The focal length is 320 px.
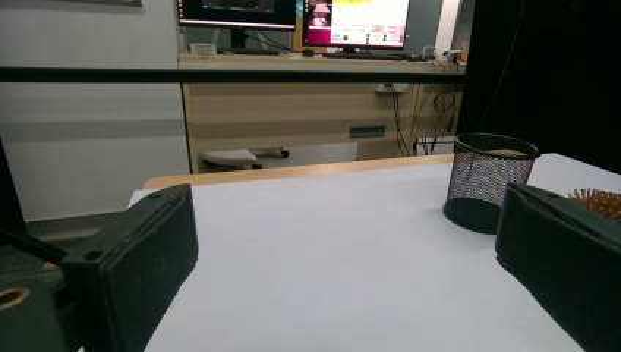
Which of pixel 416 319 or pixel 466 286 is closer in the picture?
pixel 416 319

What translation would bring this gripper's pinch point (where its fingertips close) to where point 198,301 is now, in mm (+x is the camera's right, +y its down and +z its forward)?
(-101, 94, 143)

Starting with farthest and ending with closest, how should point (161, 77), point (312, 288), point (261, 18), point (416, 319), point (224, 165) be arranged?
point (224, 165)
point (261, 18)
point (161, 77)
point (312, 288)
point (416, 319)

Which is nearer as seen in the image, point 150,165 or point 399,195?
point 399,195

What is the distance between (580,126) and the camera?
1.305 metres

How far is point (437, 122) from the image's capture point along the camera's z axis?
182.0 centimetres

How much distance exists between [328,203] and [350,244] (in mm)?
95

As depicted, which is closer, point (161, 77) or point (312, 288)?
point (312, 288)

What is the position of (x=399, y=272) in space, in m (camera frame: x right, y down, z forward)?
(0.083, 0.092, 0.302)

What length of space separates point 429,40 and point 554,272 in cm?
567.4

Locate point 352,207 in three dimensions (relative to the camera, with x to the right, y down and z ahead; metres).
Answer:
(0.053, 0.042, 0.418)

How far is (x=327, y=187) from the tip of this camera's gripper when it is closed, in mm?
360

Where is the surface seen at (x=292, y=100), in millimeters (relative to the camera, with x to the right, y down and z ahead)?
(-92, -359, 1519)

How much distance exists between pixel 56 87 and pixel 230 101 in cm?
64.6

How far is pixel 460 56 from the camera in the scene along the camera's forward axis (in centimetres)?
175.3

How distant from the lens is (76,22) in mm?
1137

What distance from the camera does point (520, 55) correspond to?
1361 mm

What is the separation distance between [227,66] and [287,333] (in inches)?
50.65

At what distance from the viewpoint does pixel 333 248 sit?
33.2 centimetres

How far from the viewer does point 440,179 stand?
52.0cm

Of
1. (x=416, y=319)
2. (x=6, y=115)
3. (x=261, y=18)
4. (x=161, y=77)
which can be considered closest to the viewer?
(x=416, y=319)

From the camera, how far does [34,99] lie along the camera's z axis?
1.180m

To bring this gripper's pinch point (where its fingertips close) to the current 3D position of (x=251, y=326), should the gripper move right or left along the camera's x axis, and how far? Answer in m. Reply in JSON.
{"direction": "left", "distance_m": 0.055}

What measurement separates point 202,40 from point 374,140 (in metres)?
1.170

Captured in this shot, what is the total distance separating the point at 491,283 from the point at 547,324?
50mm

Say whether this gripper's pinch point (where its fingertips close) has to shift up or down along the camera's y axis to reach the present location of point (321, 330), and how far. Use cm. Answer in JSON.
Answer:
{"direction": "down", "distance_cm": 10.8}

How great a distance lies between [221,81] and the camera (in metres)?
1.093
